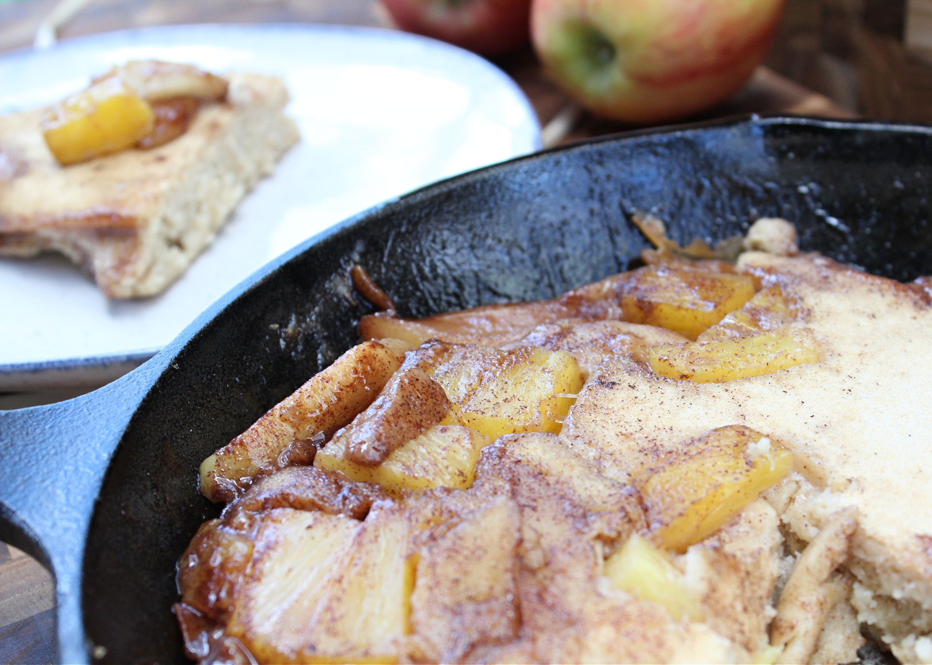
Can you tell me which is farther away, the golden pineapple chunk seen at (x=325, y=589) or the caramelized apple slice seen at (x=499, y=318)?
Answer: The caramelized apple slice
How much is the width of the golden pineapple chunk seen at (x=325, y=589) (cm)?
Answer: 3.4 cm
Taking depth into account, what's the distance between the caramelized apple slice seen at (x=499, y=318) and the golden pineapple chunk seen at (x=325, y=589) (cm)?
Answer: 9.2 cm
